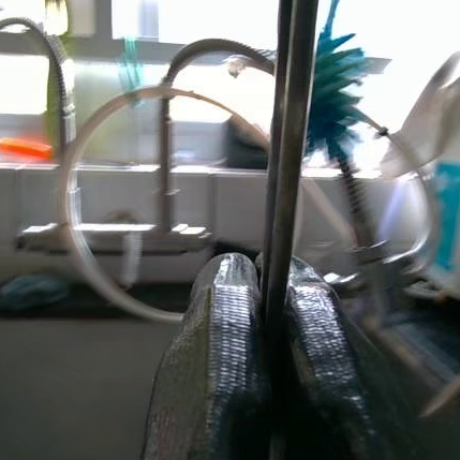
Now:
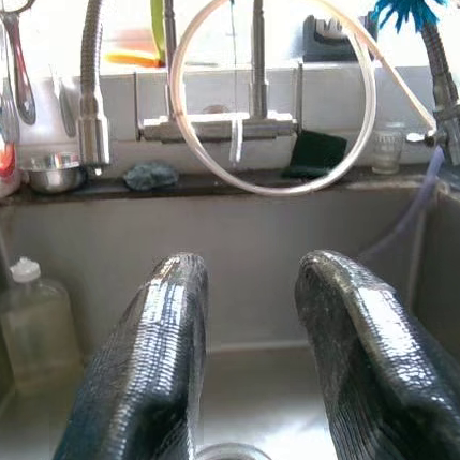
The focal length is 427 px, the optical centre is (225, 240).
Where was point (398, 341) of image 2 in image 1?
on the gripper
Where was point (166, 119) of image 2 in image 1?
[53, 227]
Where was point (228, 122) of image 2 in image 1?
[126, 235]
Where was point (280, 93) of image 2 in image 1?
[193, 202]
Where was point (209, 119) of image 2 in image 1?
[105, 229]
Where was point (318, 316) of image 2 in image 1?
on the gripper
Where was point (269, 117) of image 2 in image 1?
[176, 230]
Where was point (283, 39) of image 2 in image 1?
[200, 140]
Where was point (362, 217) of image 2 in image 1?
hidden
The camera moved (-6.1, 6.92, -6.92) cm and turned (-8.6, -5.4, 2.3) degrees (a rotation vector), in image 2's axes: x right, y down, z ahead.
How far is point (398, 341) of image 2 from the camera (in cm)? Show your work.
In image 1: it moves with the camera, so can't triangulate
Depth by eye ≈ 6.1 cm
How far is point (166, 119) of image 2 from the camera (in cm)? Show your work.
In image 1: (53, 227)
Lens distortion: small
Corrected for the turn = (53, 227) rotated by (8.6, 5.4, -2.3) degrees = (94, 170)
Disparity in x = 94 - 166 = -72 px
Pixels from centre = 94 - 225 = -131 px
Depth = (focal length × move right - pixels from centre × move ahead) / disparity = (427 × (-6.1) - (-131) × (-6.92)) / (-72) = (-2604.7 - 906.52) / (-72) = -3511.22 / (-72) = 48.8 cm
